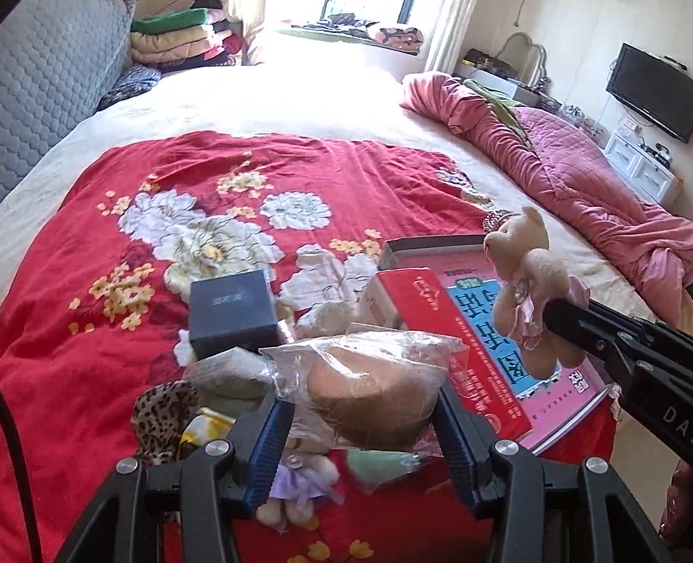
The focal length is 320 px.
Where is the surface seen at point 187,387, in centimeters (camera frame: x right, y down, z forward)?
(-11.6, 7.5, 20.4)

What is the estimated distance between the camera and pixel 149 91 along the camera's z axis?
0.963 metres

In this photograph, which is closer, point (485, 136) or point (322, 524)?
point (322, 524)

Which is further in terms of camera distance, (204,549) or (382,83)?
(382,83)

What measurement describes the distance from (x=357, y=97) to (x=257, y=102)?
0.426 meters

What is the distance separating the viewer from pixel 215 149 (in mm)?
557

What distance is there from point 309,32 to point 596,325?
10.075 ft

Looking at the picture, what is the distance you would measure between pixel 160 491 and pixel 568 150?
1178mm

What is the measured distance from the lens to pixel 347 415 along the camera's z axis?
3.54 inches

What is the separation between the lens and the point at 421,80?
101.8cm

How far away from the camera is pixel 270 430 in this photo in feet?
0.280

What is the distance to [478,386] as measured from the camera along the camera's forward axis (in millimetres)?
209

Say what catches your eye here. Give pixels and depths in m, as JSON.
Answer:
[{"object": "bagged tan ball", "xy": [372, 397], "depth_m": 0.087}]

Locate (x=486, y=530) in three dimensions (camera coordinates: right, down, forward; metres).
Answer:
(0.125, 0.224, 0.205)

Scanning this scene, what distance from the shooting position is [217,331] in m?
0.234

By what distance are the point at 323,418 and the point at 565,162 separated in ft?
3.283

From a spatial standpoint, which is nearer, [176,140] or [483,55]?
[176,140]

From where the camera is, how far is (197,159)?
0.526 m
